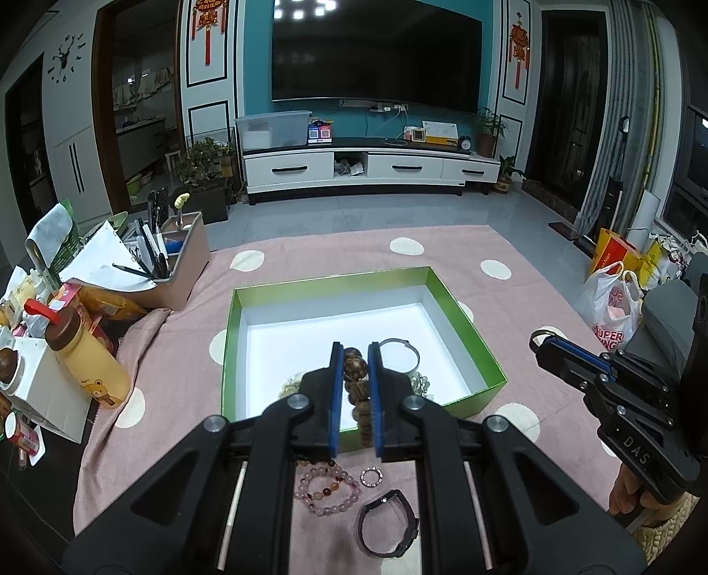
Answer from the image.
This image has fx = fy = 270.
in the picture how much farther away the spot at (521, 215) is than the spot at (307, 450) 6.0ft.
delta depth the spot at (368, 52) vs the spot at (360, 298)? 3.5ft.
whats closer to the camera the spot at (329, 406) or the spot at (277, 198) The spot at (329, 406).
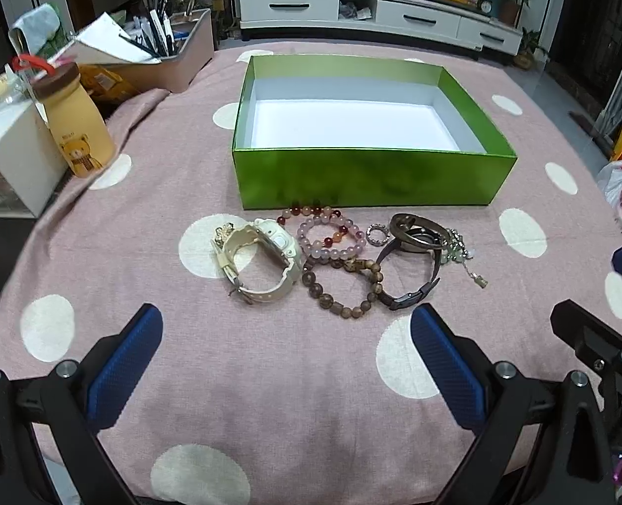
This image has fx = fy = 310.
in the picture how much farther away the spot at (422, 151) is than the spot at (254, 476) 0.2ft.
whats closer to the camera the spot at (530, 259) or the spot at (155, 406) The spot at (155, 406).
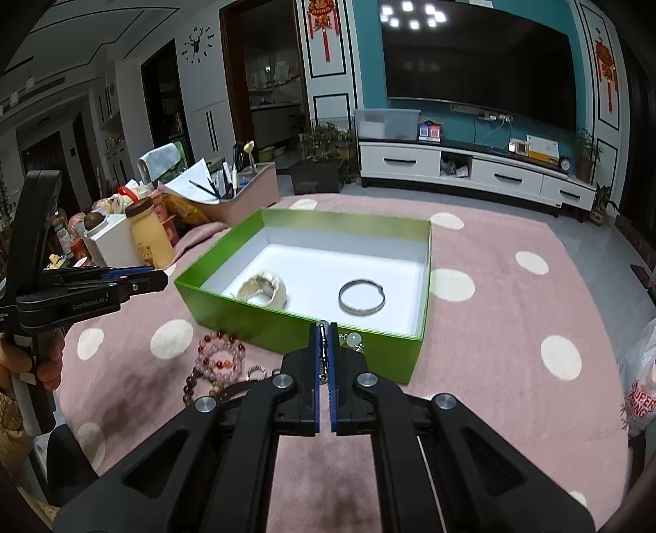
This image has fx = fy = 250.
in the picture how much farther away the spot at (269, 245) is than the spot at (351, 466) 0.9ft.
whats closer to the camera the spot at (528, 170) or the spot at (456, 136) The spot at (528, 170).
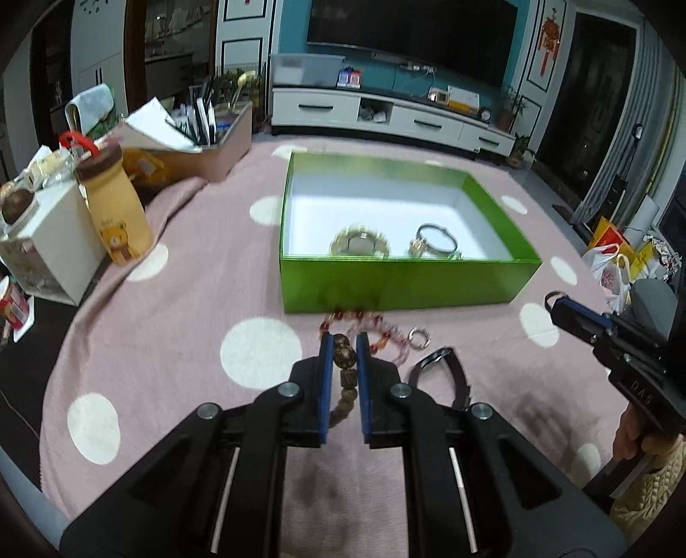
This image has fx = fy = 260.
whats closer to the camera the spot at (361, 350) or the spot at (392, 490) The spot at (361, 350).
